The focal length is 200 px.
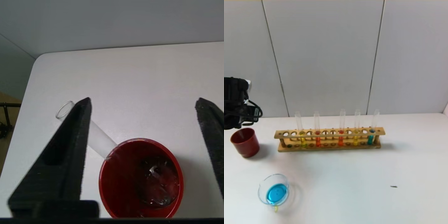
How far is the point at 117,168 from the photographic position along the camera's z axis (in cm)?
22.7

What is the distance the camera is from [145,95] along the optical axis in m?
0.31

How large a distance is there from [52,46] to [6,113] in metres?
1.05

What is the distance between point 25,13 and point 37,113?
0.17m

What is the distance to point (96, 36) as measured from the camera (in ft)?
1.12

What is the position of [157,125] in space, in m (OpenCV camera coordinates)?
(0.068, 0.019, 0.290)

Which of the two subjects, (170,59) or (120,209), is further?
(170,59)

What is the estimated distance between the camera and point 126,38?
32.9 cm

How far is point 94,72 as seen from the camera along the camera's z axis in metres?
0.36

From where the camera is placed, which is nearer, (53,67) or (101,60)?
(101,60)

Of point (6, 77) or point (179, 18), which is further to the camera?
point (6, 77)

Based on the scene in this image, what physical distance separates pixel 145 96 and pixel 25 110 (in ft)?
0.78

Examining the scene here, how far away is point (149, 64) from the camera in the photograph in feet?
1.07

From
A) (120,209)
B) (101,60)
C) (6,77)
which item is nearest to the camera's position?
(120,209)

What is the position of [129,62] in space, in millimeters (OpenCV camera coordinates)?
(30, -85, 343)

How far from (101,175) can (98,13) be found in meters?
0.22

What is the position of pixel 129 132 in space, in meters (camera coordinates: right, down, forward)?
(0.026, 0.031, 0.304)

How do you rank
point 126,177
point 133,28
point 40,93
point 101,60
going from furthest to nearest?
point 40,93
point 101,60
point 133,28
point 126,177

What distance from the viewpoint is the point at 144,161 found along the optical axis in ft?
0.89

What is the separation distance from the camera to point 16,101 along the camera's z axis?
1.58 metres

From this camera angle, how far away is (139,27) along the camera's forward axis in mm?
294

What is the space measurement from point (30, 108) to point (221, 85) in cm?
33.6

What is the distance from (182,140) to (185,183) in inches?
2.22
